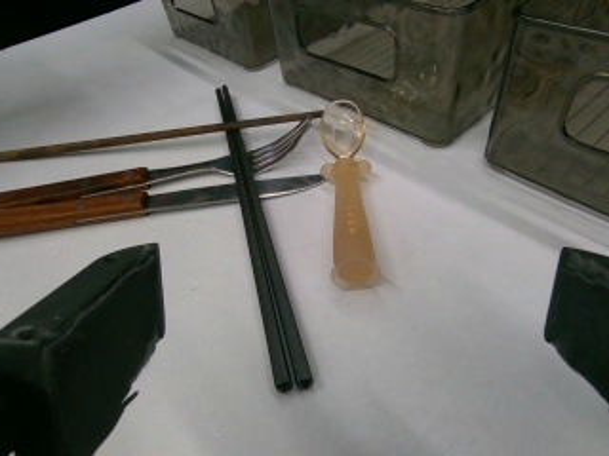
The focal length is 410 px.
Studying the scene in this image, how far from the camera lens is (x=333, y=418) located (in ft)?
0.475

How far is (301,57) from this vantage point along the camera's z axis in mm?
285

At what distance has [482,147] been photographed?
9.15 inches

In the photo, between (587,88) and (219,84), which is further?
(219,84)

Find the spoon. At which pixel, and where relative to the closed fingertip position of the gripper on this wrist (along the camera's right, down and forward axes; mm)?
[351,215], offset (11, -15, 81)

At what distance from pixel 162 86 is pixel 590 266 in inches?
13.72

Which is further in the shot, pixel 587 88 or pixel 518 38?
pixel 587 88

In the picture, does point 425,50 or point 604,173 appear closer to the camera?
point 604,173

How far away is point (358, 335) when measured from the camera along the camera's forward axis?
16.5 cm

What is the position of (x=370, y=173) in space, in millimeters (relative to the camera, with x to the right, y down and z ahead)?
(37, -30, 231)

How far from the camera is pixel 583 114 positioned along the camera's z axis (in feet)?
0.768

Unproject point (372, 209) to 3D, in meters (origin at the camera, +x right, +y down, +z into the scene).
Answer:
(0.035, -0.009, 0.212)

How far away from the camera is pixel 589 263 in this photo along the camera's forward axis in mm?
74

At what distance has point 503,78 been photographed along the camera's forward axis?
187 mm

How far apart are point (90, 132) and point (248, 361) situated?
0.785ft

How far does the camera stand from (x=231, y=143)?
0.864 feet

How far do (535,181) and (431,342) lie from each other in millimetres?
104

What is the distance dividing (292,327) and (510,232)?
0.359 ft
